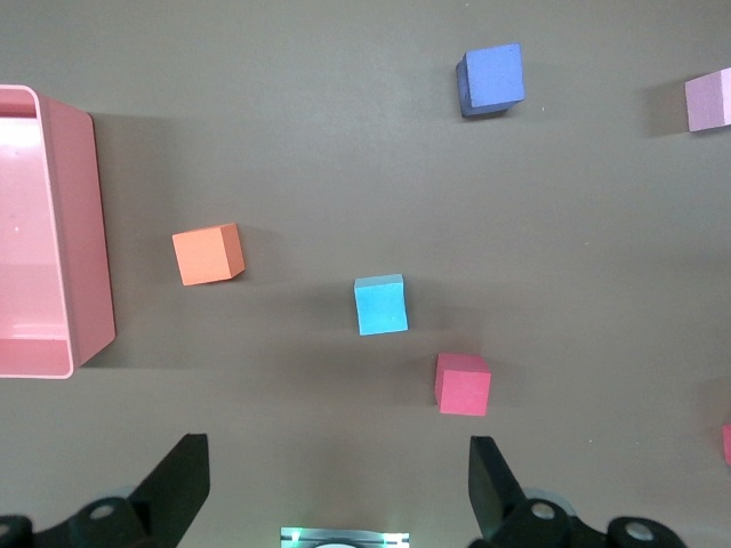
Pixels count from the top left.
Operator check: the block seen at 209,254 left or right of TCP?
left
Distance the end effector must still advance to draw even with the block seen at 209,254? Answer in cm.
36.4
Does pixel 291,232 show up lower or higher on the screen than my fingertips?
higher
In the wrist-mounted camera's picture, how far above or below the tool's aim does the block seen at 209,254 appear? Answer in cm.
up 6.0
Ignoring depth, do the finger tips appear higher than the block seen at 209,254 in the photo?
no
